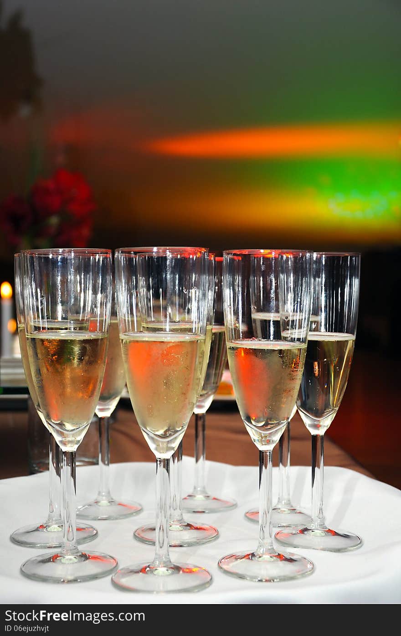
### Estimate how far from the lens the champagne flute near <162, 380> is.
66.3 centimetres

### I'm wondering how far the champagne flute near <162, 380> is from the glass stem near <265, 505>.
10.4 centimetres

